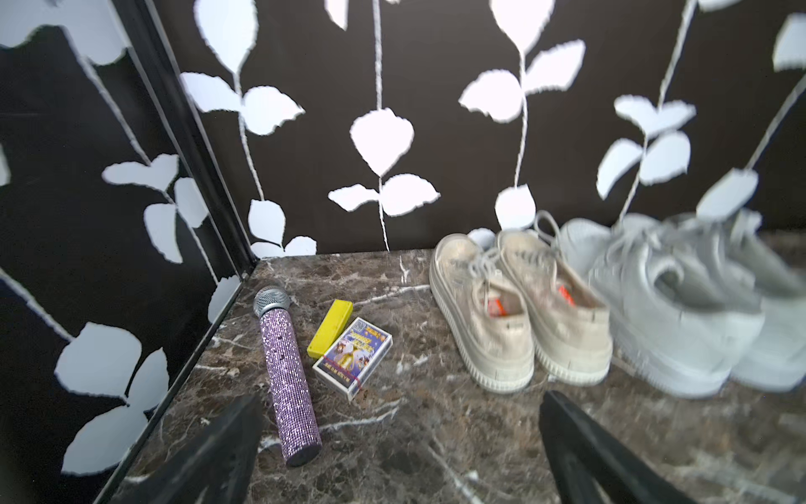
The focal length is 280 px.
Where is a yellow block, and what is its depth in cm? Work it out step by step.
Pixel: (340, 312)
Opposite edges: (314, 358), (346, 301)
Apparent size = sqrt((346 - 314)^2 + (358 - 301)^2) = 65 px
Real size: about 9.1 cm
Depth = focal length * real size / apparent size = 280 * 9.1 / 65 = 39.2 cm
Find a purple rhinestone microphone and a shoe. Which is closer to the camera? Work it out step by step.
Purple rhinestone microphone: pixel (300, 442), depth: about 26.8 cm
Shoe: pixel (480, 301), depth: about 34.0 cm
Compare the depths: 26.8 < 34.0
Answer: purple rhinestone microphone
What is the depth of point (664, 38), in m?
0.38
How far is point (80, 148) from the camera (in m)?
0.31
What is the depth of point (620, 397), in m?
0.31
